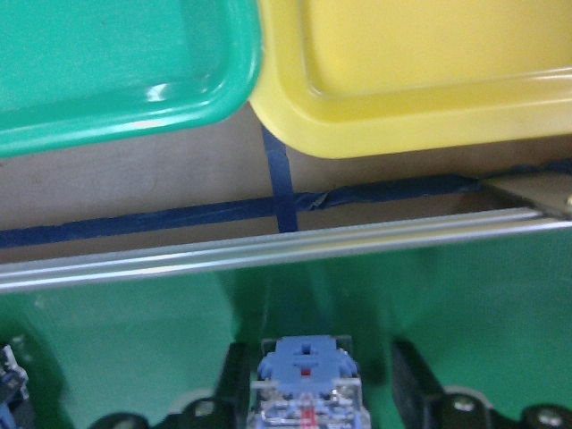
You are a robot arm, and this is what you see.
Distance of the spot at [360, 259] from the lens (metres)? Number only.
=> 0.136
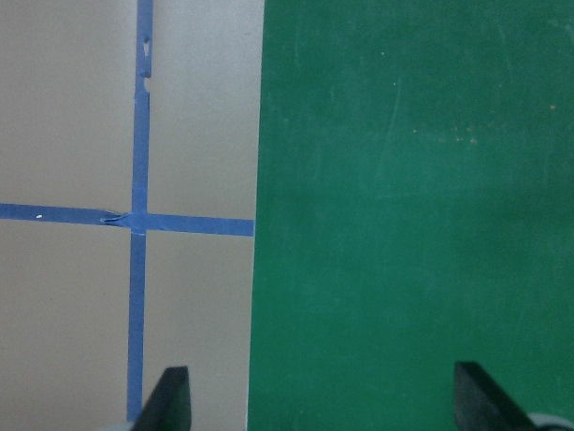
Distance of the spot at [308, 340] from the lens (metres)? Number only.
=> 0.185
